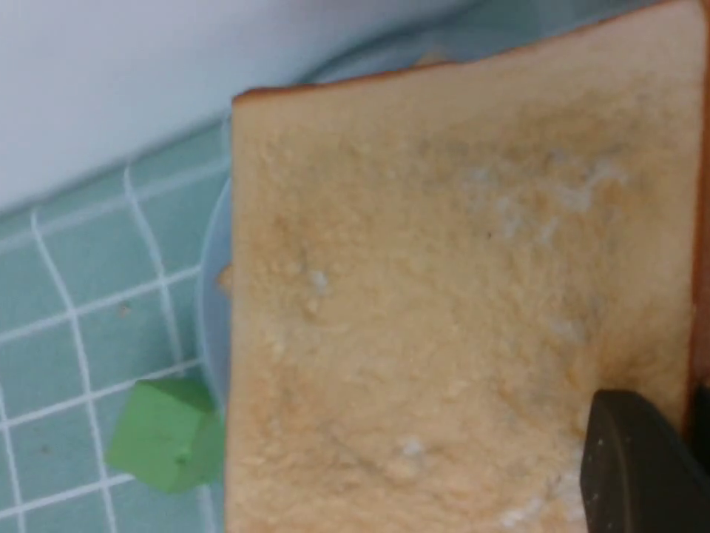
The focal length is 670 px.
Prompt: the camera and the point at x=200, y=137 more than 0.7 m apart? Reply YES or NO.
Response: NO.

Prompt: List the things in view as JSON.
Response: ["slice of bread", "plate", "green block", "green surface with white grid lines", "black gripper finger"]

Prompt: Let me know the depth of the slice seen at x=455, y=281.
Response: 0.135 m.

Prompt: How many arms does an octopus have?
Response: Eight

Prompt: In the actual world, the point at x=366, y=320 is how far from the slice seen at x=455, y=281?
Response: 0.024 m.

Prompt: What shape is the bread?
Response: Roughly square

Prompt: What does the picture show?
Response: A close-up of a slice of bread above a pale plate on a green surface with white grid lines, with a small green block beside it and a black gripper finger at the edge.

